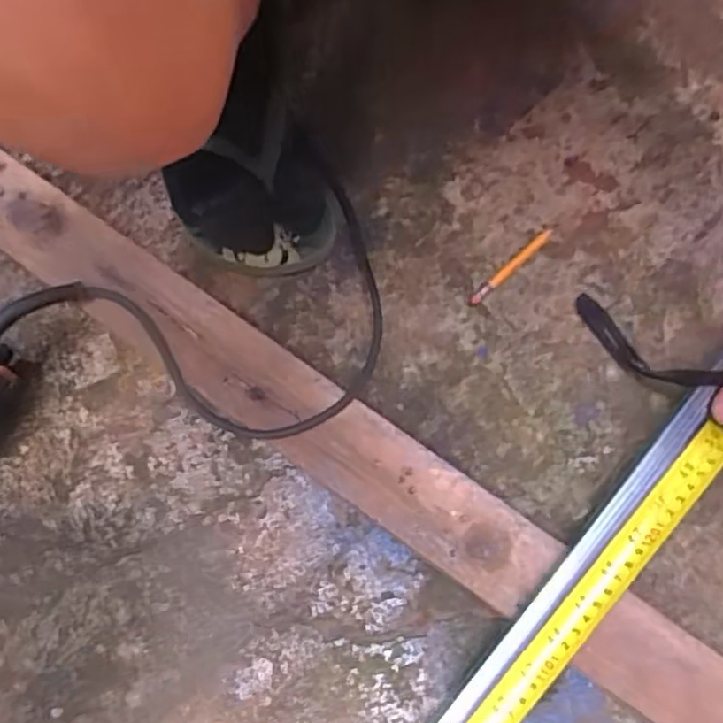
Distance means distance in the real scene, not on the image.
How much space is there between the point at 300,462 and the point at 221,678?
15.3cm

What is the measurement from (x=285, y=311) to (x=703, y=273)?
311mm

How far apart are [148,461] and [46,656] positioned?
0.15 metres

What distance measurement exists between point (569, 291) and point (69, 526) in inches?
15.76

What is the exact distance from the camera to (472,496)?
1.426 ft

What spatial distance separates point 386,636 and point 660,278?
1.077 ft

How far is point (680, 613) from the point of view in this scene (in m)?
0.41

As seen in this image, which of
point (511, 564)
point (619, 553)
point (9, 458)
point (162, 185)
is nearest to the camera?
point (619, 553)

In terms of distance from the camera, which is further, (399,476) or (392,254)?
(392,254)

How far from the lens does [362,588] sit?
1.413 feet

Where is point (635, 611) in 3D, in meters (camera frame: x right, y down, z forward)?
(0.174, 0.160, 0.398)

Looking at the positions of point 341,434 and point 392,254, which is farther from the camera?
point 392,254

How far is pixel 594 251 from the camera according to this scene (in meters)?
0.51

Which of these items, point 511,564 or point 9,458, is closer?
point 511,564

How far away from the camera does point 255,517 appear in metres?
0.45

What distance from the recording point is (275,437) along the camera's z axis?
45.3 cm

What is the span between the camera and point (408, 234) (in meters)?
0.52

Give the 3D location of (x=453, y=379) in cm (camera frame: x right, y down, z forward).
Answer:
(6.7, 1.7, 48.1)

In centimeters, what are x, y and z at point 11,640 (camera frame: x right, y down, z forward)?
(-23.8, 19.2, 42.4)

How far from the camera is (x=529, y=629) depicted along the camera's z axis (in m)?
0.37

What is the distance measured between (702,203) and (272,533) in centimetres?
40.6

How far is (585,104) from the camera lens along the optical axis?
556 mm

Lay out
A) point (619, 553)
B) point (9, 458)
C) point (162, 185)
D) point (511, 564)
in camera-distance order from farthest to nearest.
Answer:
point (162, 185) → point (9, 458) → point (511, 564) → point (619, 553)
